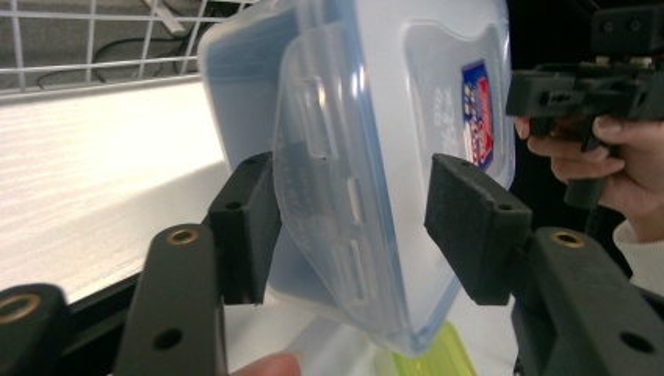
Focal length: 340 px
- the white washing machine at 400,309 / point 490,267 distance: not visible
